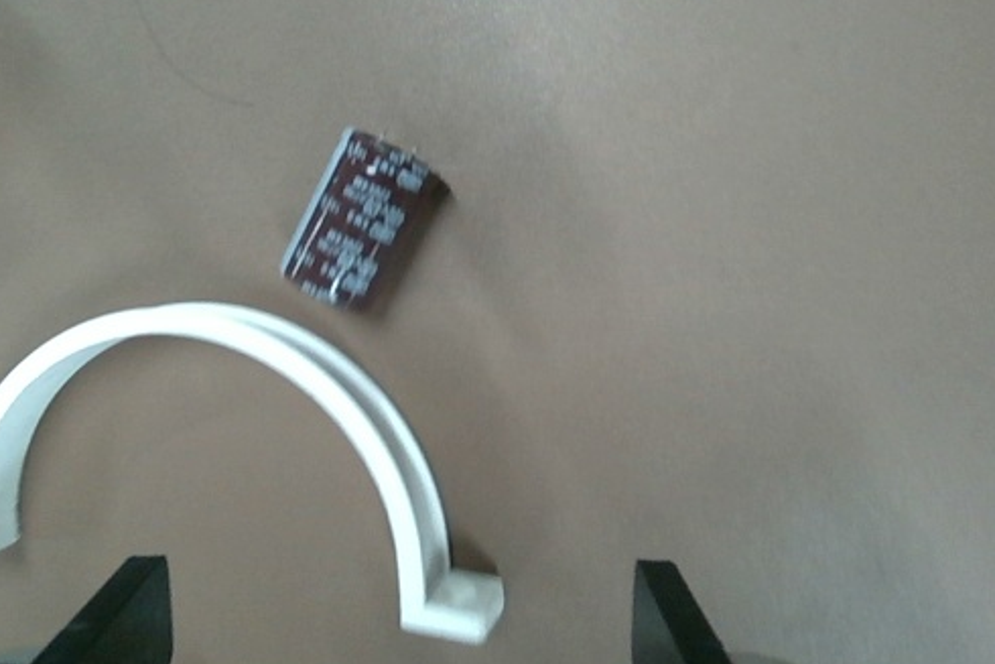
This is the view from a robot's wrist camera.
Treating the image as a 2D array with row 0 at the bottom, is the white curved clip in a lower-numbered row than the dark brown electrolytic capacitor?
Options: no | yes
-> yes
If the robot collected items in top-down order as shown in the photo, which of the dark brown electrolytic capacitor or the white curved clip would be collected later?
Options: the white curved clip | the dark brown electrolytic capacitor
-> the white curved clip
